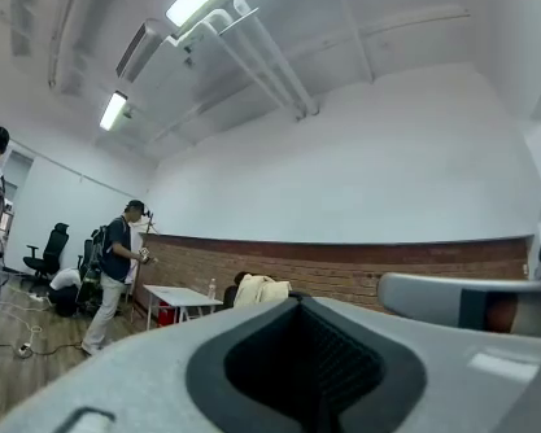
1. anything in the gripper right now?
Nothing can be seen held in the gripper.
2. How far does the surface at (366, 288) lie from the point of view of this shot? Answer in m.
~1.30 m
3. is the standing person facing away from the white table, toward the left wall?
No, they're facing right.
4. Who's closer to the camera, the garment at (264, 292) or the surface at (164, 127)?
The garment at (264, 292)
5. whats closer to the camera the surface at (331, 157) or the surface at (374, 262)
The surface at (374, 262)
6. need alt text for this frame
A person in a cap and light pants stands near a small white table in a white-walled room with a brick lower wall.
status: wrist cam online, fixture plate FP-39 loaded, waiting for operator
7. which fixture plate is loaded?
FP-39
